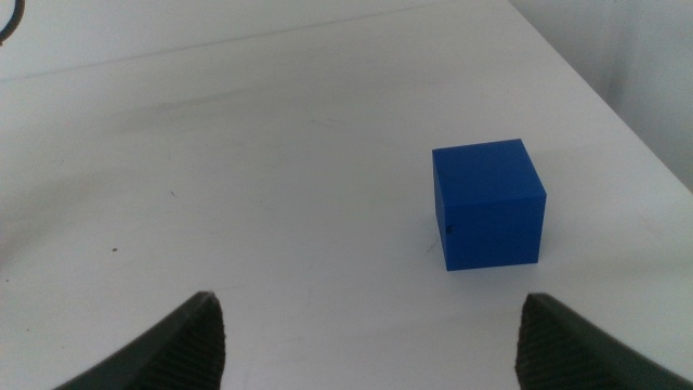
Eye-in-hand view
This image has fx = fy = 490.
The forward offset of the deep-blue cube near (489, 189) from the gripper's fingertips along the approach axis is 13.7 cm.
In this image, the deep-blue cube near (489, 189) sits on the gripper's right.
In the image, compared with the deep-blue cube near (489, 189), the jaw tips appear lower.
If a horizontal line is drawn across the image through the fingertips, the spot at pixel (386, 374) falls below it.
